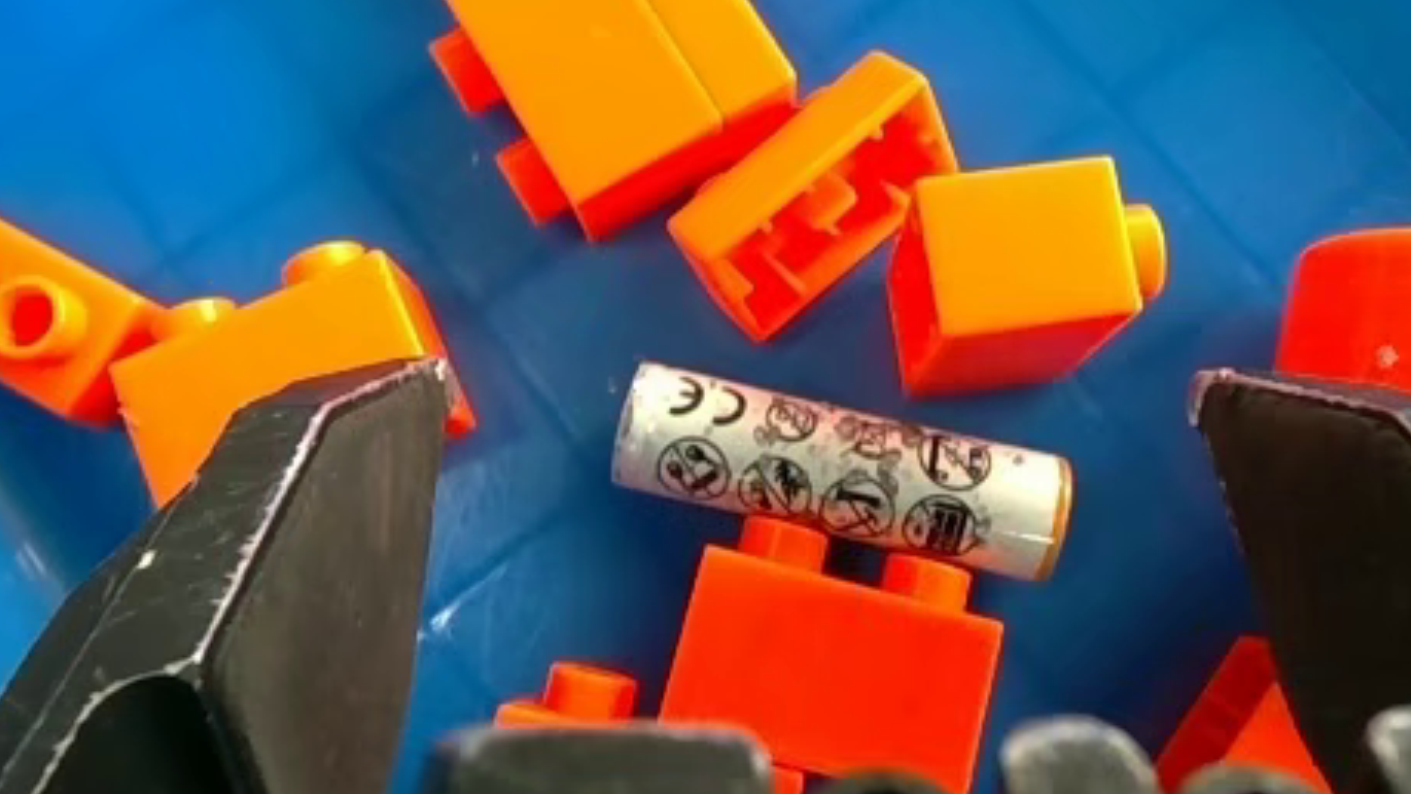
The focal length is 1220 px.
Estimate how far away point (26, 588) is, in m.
0.137
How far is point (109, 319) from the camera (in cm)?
13.2
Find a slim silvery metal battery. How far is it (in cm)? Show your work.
Position in the image: (711, 443)
Edge pixels: (622, 422), (1067, 524)
Size in the image = √((1067 - 622)² + (524 - 422)²) = 457 px
Real size ≈ 4.7 cm
Depth = focal length × real size / size in the image = 1220 × 4.7 / 457 = 12.5 cm
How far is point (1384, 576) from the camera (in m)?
0.078
